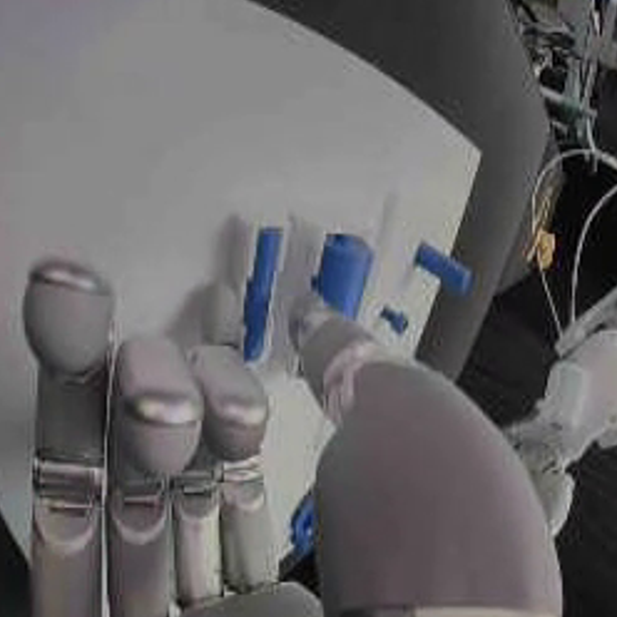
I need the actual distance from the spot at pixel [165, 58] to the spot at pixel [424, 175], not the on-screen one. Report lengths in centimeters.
Straight line: 18.9 centimeters.

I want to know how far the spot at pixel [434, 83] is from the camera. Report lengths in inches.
The camera is 8.0 inches from the spot at pixel [434, 83].

